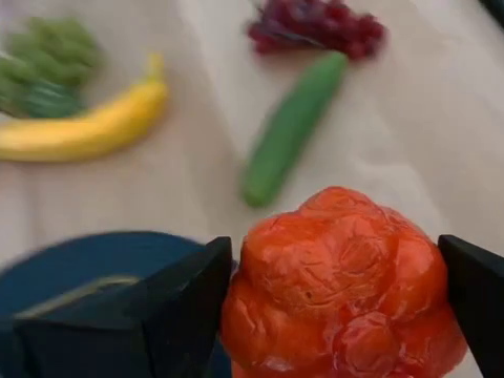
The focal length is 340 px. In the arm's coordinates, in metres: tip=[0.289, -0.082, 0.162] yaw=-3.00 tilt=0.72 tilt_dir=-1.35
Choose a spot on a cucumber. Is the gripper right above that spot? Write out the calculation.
Cucumber: at (292, 121)
Spot straight below the gripper: (332, 247)
Offset right in the picture ≈ -0.027 m
Offset up in the picture ≈ 0.133 m
Picture right, in the arm's axes = (cos(yaw), sin(yaw)) = (cos(-3.00), sin(-3.00)) = (-0.990, -0.141)
Picture up, in the arm's axes = (-sin(yaw), cos(yaw)) = (0.141, -0.990)
Move = offset right × picture right + offset up × picture up = -0.027 × (-0.990, -0.141) + 0.133 × (0.141, -0.990) = (0.045, -0.128) m
New position = tip + move = (0.289, -0.082) + (0.045, -0.128) = (0.334, -0.210) m
Length of the move = √(0.045² + (-0.128)²) = 0.136 m
Lined up (within 0.02 m)? 0.136 ≥ 0.02, so no
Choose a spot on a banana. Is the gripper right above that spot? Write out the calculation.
Banana: at (78, 138)
Spot straight below the gripper: (332, 247)
Offset right in the picture ≈ -0.217 m
Offset up in the picture ≈ 0.126 m
Picture right, in the arm's axes = (cos(yaw), sin(yaw)) = (cos(-3.00), sin(-3.00)) = (-0.990, -0.141)
Picture up, in the arm's axes = (-sin(yaw), cos(yaw)) = (0.141, -0.990)
Move = offset right × picture right + offset up × picture up = -0.217 × (-0.990, -0.141) + 0.126 × (0.141, -0.990) = (0.233, -0.094) m
New position = tip + move = (0.289, -0.082) + (0.233, -0.094) = (0.522, -0.176) m
Length of the move = √(0.233² + (-0.094)²) = 0.251 m
Lined up (within 0.02 m)? 0.251 ≥ 0.02, so no
